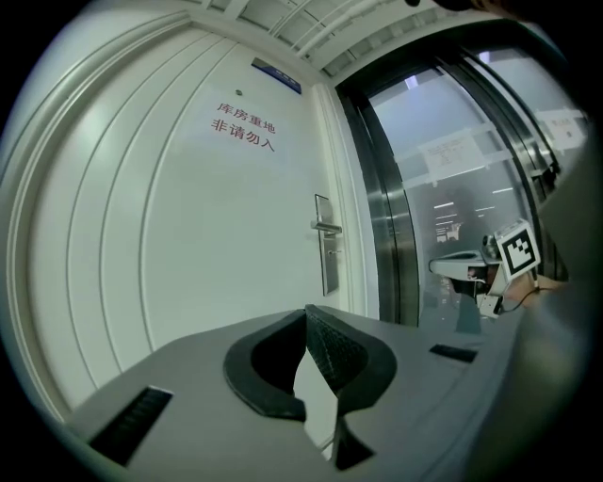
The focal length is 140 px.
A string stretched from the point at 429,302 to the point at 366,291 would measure 0.442 m.
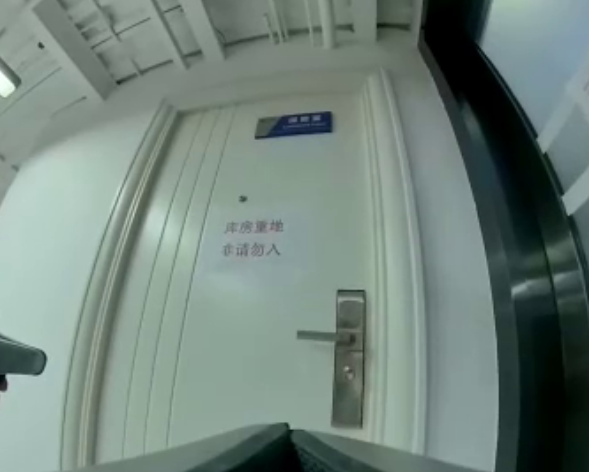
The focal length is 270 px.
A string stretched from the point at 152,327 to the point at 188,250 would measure 0.265 m.
